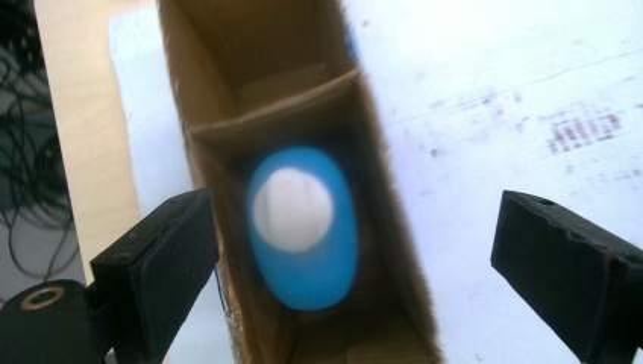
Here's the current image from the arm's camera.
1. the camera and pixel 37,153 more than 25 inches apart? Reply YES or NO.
YES
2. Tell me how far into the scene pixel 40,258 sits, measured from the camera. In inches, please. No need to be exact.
42 inches or so.
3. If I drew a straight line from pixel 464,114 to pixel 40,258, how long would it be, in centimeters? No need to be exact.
That's roughly 133 centimeters.
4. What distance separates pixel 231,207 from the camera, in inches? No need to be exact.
Close to 8 inches.
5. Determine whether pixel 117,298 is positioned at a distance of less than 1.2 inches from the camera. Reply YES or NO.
NO
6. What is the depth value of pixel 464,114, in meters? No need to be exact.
Approximately 0.33 meters.
